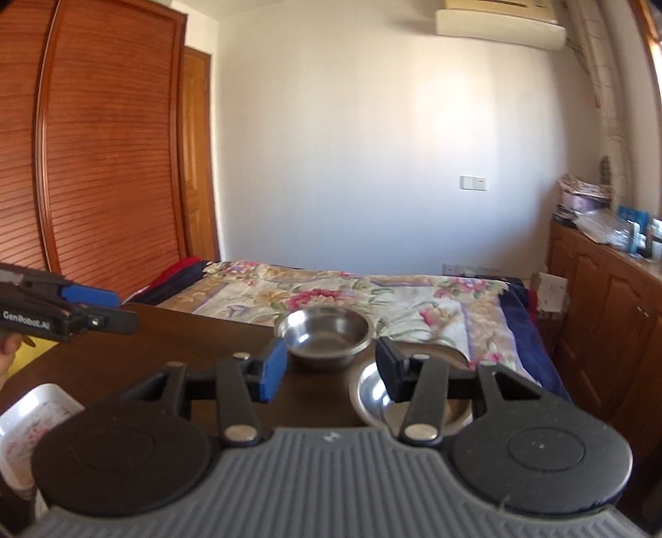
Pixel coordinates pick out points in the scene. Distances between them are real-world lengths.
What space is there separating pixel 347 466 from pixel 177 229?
4.864 ft

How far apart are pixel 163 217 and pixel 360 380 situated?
126.8 centimetres

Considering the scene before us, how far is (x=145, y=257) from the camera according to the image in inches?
44.40

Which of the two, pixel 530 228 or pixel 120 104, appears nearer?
pixel 120 104

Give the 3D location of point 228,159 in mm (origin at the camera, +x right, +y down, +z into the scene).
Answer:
(-854, -897, 2208)

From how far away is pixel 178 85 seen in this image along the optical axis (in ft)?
3.635

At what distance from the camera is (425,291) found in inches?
48.20

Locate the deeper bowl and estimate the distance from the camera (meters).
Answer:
(325, 333), 0.425 meters

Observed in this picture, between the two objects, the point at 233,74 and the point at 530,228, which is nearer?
the point at 530,228

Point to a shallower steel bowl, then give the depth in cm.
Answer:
(372, 397), 29.0 cm

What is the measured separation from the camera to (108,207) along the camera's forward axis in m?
0.901

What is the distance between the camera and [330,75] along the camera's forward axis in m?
1.807

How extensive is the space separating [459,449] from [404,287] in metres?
1.261

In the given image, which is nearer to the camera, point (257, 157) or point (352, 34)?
point (352, 34)

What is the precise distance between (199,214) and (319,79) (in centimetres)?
134.5

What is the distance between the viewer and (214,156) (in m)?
2.233

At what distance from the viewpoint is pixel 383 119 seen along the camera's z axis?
5.964 feet

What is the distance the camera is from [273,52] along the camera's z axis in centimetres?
184.2

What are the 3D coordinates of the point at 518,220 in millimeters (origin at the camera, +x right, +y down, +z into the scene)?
(1212, -343, 1750)
